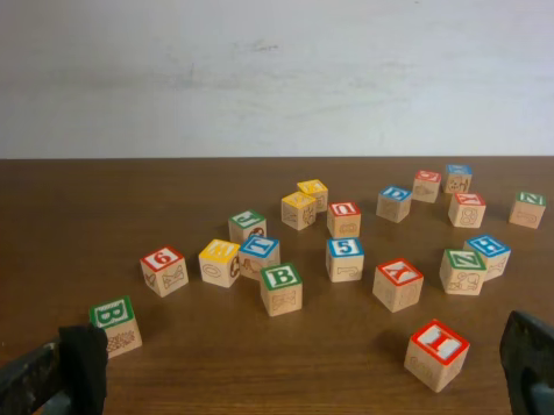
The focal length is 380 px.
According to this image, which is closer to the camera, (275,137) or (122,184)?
(122,184)

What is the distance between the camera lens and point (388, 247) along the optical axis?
408 millimetres

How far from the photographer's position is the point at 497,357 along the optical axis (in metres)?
0.09

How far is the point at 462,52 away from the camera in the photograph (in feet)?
1.74

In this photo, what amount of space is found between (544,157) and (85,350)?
715 millimetres

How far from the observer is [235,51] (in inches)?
21.51

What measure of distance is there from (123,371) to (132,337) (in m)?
0.02

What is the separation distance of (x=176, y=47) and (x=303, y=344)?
45.2 cm

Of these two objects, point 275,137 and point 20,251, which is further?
point 275,137

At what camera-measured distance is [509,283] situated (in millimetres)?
351

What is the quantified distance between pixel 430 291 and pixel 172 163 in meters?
0.44

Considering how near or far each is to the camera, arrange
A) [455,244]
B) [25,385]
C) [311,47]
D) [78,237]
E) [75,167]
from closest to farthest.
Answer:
[25,385] < [455,244] < [78,237] < [311,47] < [75,167]

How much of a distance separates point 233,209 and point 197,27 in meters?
0.27

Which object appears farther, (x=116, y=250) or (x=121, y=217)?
(x=121, y=217)

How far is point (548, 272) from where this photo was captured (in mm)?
361

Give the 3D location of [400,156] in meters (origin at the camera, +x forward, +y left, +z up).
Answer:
(0.617, -0.205, 0.085)

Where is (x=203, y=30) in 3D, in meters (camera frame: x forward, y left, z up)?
(0.534, 0.103, 0.249)

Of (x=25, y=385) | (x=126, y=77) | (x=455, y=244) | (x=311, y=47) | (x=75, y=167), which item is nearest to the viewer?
(x=25, y=385)

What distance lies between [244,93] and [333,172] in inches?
7.10

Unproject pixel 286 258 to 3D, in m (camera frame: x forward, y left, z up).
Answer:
(0.395, -0.011, -0.053)

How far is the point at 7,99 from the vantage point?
0.60 metres

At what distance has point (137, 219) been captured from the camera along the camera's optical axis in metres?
0.47

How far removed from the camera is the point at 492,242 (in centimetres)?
35.7
